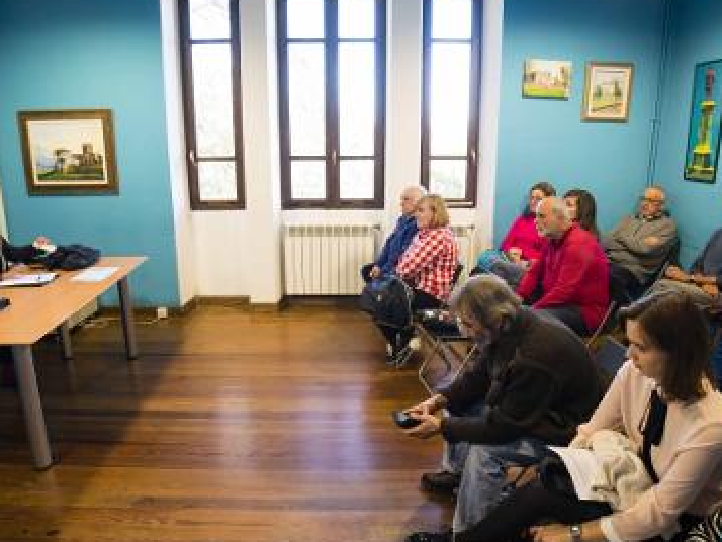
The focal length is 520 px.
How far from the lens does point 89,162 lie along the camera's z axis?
4.78m

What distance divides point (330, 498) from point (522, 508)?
42.4 inches

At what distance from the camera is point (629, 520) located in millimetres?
1493

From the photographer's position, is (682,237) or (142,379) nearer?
(142,379)

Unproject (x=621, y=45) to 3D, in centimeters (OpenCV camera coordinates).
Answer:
(234, -202, 458)

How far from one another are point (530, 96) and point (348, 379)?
3.04 meters

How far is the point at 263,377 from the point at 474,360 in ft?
6.41

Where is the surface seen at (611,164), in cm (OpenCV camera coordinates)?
(236, -100, 482)

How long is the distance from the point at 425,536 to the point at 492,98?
390cm

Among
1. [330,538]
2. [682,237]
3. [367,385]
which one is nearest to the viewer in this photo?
[330,538]

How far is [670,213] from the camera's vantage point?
4674 mm

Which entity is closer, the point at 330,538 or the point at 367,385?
the point at 330,538

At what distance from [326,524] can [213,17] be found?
4.55 meters

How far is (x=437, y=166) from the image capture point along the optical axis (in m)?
5.27

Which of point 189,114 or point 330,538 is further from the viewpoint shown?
point 189,114

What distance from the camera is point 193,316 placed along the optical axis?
16.8 feet

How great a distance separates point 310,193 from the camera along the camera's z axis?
212 inches

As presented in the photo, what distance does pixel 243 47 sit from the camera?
4.68 m

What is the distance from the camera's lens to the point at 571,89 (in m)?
4.68

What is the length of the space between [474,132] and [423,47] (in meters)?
0.96

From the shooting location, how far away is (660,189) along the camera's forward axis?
15.3 ft

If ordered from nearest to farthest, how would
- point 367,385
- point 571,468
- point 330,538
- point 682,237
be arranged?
point 571,468, point 330,538, point 367,385, point 682,237

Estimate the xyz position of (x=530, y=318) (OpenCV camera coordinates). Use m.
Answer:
(0.66, 0.18, 2.01)
